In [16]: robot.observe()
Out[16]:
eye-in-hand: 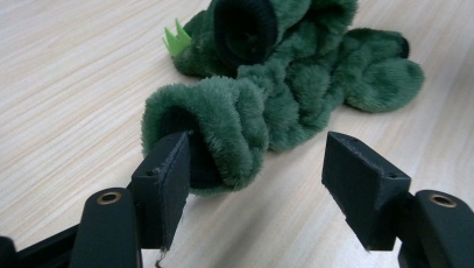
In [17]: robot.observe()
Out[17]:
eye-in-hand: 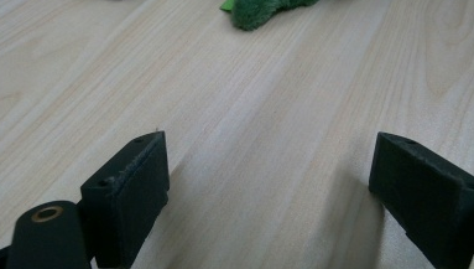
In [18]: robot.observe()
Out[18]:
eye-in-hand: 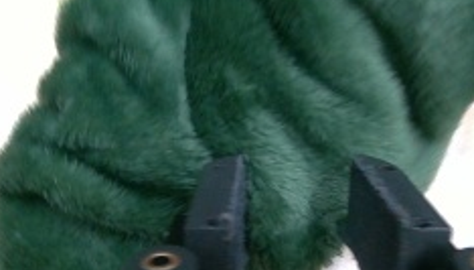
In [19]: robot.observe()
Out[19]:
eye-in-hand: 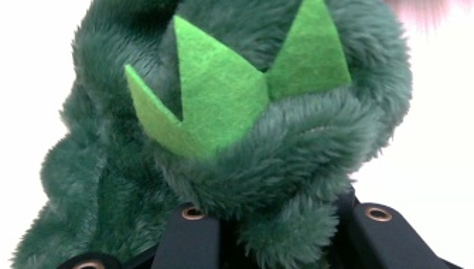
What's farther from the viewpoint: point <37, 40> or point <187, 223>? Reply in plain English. Of the two, point <37, 40> and point <187, 223>, the farther is point <37, 40>.
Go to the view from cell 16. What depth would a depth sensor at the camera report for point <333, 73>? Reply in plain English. The camera sees point <333, 73> at a depth of 18.3 cm.
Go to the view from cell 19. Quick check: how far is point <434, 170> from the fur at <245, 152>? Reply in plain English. As the crow flies, point <434, 170> to the fur at <245, 152> is 10.3 cm.
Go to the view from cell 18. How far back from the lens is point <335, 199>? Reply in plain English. The depth of point <335, 199> is 11.3 cm.
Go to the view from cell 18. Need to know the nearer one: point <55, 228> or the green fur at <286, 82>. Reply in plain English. Of point <55, 228> and the green fur at <286, 82>, the shallower in depth is point <55, 228>.
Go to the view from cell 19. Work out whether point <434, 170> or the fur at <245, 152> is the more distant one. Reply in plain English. Comparing the fur at <245, 152> and point <434, 170>, the more distant object is point <434, 170>.
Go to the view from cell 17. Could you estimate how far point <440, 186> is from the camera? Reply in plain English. Along the camera's viewing axis, point <440, 186> is 6.3 cm out.
